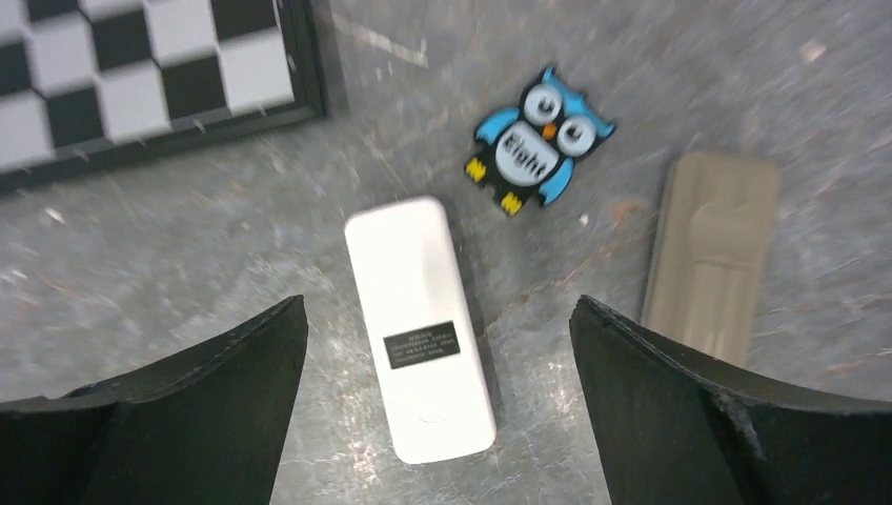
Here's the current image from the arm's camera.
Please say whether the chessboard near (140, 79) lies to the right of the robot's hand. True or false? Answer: False
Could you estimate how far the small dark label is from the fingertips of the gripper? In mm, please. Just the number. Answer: 87
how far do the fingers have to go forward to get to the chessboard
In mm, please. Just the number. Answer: 148
